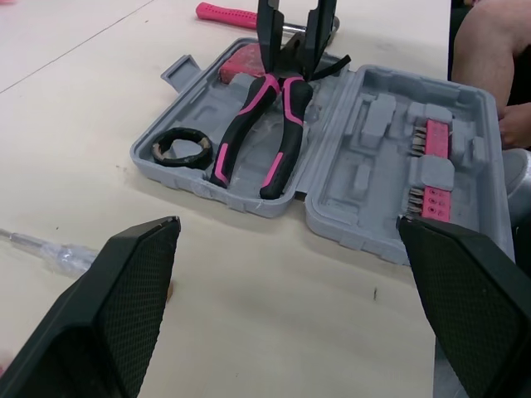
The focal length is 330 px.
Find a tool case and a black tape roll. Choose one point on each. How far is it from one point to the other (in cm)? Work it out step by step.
Tool case: pixel (357, 172), depth ≈ 22.8 cm
Black tape roll: pixel (200, 161), depth ≈ 22.6 cm
Offset in the image plane ≈ 11.0 cm
Depth offset = 22.8 - 22.6 = 0.2 cm
Total distance = sqrt(offset in the image plane^2 + depth offset^2) = sqrt(11.0^2 + 0.2^2) = 11.0 cm
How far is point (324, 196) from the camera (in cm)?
21.2
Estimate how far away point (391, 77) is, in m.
0.298
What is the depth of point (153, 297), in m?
0.080
